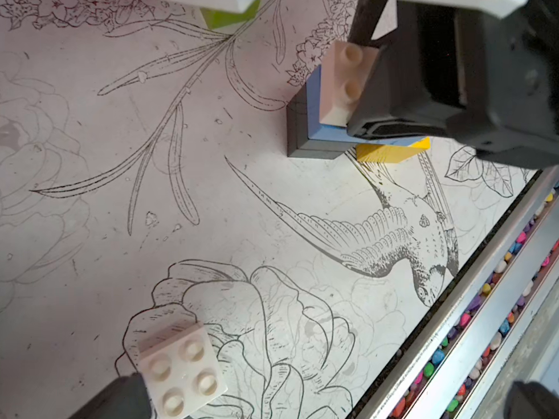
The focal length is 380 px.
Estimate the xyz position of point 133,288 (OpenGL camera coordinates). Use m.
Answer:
(-0.072, -0.037, -0.210)

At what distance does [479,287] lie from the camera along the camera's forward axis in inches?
10.26

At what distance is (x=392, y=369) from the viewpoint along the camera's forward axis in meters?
0.239

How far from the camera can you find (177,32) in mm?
230

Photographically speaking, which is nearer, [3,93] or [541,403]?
[541,403]

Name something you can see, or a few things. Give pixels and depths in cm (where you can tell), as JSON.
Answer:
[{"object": "loose white brick", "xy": [183, 377], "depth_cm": 19.2}, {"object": "yellow leg", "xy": [383, 152]}, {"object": "half-built giraffe", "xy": [320, 127], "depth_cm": 18.0}]

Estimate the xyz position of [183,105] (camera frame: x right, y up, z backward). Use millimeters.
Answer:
(-53, 57, -226)

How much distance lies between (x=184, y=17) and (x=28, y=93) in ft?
0.293

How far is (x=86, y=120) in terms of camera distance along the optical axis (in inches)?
8.36

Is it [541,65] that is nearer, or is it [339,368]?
[541,65]

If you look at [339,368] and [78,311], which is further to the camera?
[339,368]

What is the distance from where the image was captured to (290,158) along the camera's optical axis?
0.783ft

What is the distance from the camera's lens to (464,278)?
0.263 m

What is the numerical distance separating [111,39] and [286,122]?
10.4 centimetres

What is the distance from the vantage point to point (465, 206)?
0.883 ft

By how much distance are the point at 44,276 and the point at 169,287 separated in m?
0.056

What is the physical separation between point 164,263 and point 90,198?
0.047 metres

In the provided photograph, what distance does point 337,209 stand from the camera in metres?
0.242
